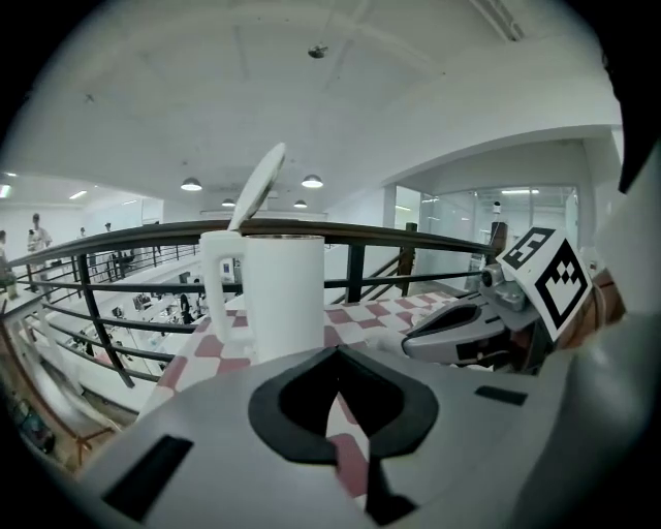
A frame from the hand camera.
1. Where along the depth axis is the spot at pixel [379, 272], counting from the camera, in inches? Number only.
93.4
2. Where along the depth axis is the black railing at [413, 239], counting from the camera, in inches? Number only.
26.5
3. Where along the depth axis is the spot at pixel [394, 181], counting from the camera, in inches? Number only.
105.0
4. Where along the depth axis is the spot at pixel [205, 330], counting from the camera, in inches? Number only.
12.7
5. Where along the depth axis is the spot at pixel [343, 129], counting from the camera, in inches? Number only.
111.4
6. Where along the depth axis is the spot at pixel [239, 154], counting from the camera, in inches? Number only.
137.5
